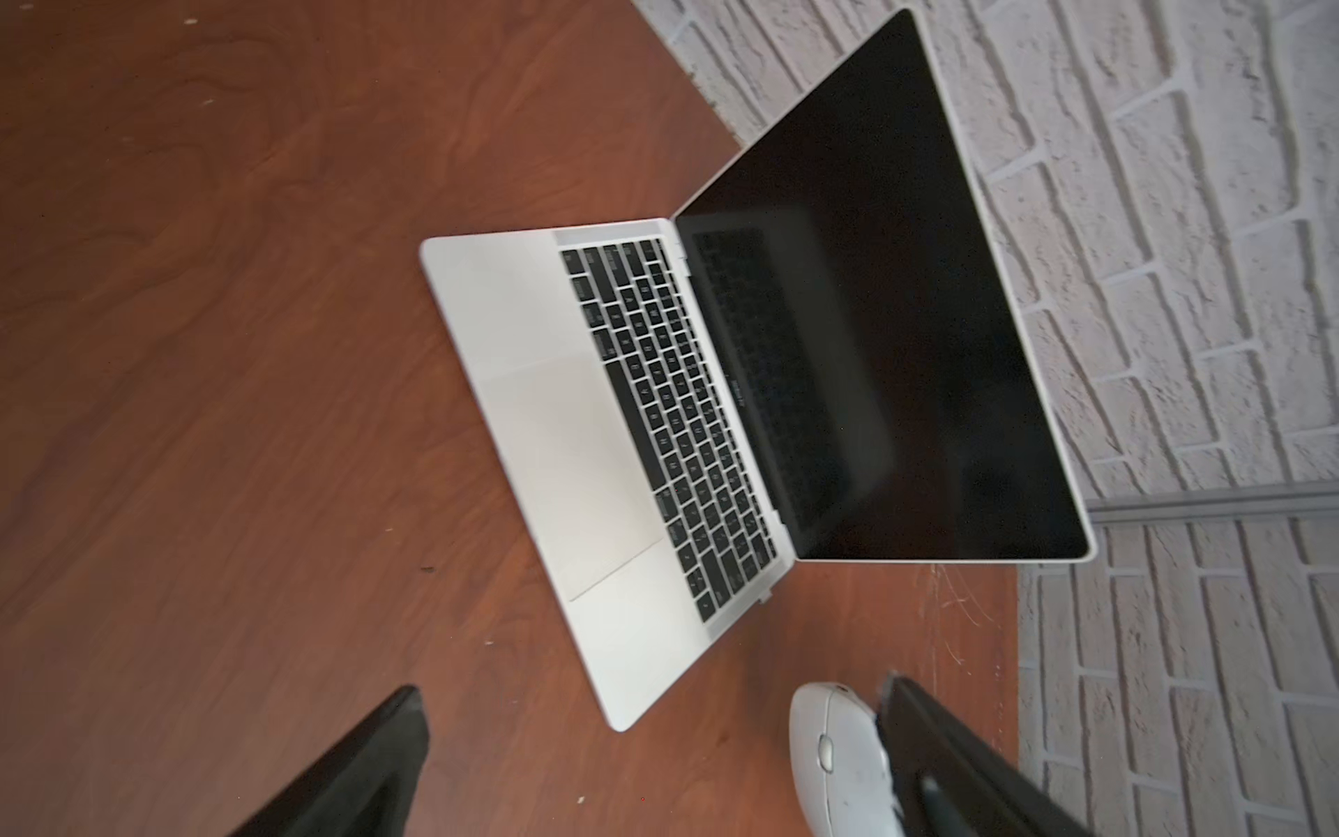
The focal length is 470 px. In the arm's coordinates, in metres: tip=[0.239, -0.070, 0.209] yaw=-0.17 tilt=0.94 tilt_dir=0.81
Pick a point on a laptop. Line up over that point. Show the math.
Laptop: pixel (750, 373)
Spot straight below the gripper: (431, 614)
Error right in the picture ≈ 0.230 m
Error up in the picture ≈ 0.172 m
Picture right, in the arm's axes = (cos(yaw), sin(yaw)) = (cos(-0.17), sin(-0.17)) = (0.986, -0.169)
Picture up, in the arm's axes = (-sin(yaw), cos(yaw)) = (0.169, 0.986)
Move = error right * picture right + error up * picture up = 0.230 * (0.986, -0.169) + 0.172 * (0.169, 0.986) = (0.256, 0.131) m
Target = tip + move = (0.239, -0.070) + (0.256, 0.131) = (0.495, 0.061) m
Distance to move = sqrt(0.256^2 + 0.131^2) = 0.288 m
Already lined up (within 0.02 m)? 0.288 >= 0.02, so no
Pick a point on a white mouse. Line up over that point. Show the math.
White mouse: pixel (839, 759)
Spot straight below the gripper: (431, 614)
Error right in the picture ≈ 0.167 m
Error up in the picture ≈ -0.064 m
Picture right, in the arm's axes = (cos(yaw), sin(yaw)) = (cos(-0.17), sin(-0.17)) = (0.986, -0.169)
Picture up, in the arm's axes = (-sin(yaw), cos(yaw)) = (0.169, 0.986)
Move = error right * picture right + error up * picture up = 0.167 * (0.986, -0.169) + (-0.064) * (0.169, 0.986) = (0.154, -0.091) m
Target = tip + move = (0.239, -0.070) + (0.154, -0.091) = (0.393, -0.161) m
Distance to move = sqrt(0.154^2 + (-0.091)^2) = 0.179 m
Already lined up (within 0.02 m)? 0.179 >= 0.02, so no
